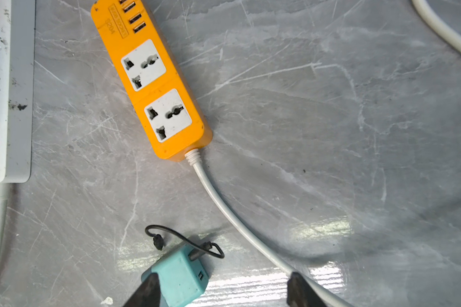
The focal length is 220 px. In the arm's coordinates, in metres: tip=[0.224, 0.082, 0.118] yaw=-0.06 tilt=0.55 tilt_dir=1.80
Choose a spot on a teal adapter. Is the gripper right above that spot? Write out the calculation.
Teal adapter: pixel (180, 280)
Spot straight below the gripper: (244, 228)
Offset right in the picture ≈ -0.054 m
Offset up in the picture ≈ -0.038 m
Picture right, in the arm's axes = (cos(yaw), sin(yaw)) = (cos(-0.06), sin(-0.06)) = (0.998, -0.060)
Picture up, in the arm's axes = (-sin(yaw), cos(yaw)) = (0.060, 0.998)
Move = offset right × picture right + offset up × picture up = -0.054 × (0.998, -0.060) + (-0.038) × (0.060, 0.998) = (-0.056, -0.035) m
Target = tip + move = (0.224, 0.082) + (-0.056, -0.035) = (0.168, 0.047) m
Length of the move = √((-0.056)² + (-0.035)²) = 0.066 m
Lined up (within 0.02 m)? 0.066 ≥ 0.02, so no
